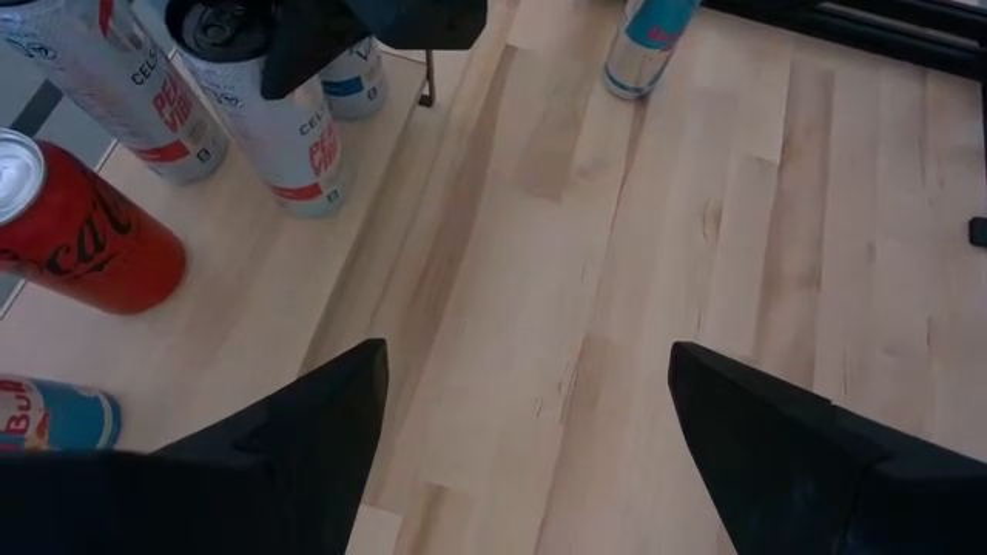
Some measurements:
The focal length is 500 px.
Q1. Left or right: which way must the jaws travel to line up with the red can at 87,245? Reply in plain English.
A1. Relative to the gripper, the red can at 87,245 is on the left.

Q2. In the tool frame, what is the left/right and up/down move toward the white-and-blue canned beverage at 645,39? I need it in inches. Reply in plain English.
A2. Aligning the claw with the white-and-blue canned beverage at 645,39 in the gripper frame takes 4.2 in right and 4.1 in up.

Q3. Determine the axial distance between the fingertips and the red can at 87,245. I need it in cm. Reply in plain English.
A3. Ignoring sideways offset, the red can at 87,245 is ahead of the fingertips along the gripper's pointing direction by 14.8 cm.

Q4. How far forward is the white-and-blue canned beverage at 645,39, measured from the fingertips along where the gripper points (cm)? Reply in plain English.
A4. The along-axis distance from the fingertips to the white-and-blue canned beverage at 645,39 works out to 34.5 cm.

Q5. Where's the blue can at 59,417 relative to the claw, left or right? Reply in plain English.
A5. The blue can at 59,417 is positioned to the gripper's left.

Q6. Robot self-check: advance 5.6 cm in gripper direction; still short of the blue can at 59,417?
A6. Yes.

